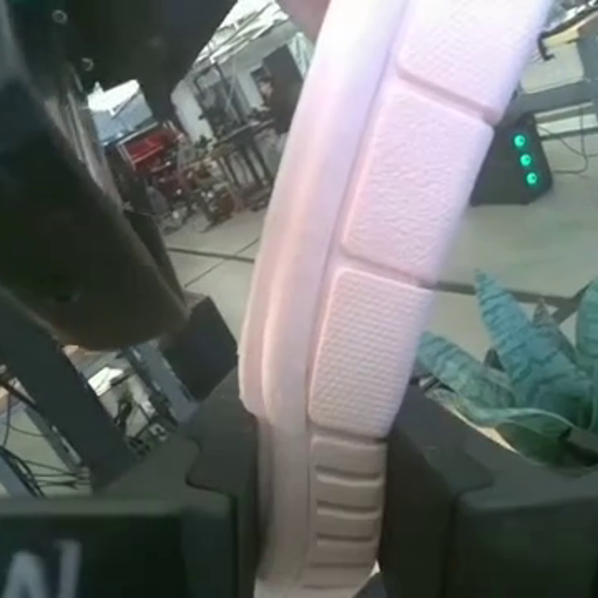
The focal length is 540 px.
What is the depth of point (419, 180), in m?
0.07
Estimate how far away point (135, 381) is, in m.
2.93
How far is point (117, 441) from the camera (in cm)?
49.3
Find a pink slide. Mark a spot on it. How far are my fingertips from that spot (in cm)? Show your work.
Where the fingertips would meet: at (315, 388), depth ~ 10.9 cm
Pink slide: at (421, 58), depth ~ 6.7 cm
Forward = object depth - fingertip depth = 6.7 - 10.9 = -4.2 cm
Right of the fingertips ~ 0.9 cm
Down from the fingertips ~ -4.9 cm
Distance = sqrt(forward**2 + right**2 + down**2) = sqrt((-4.2)**2 + 0.9**2 + (-4.9)**2) = 6.5 cm
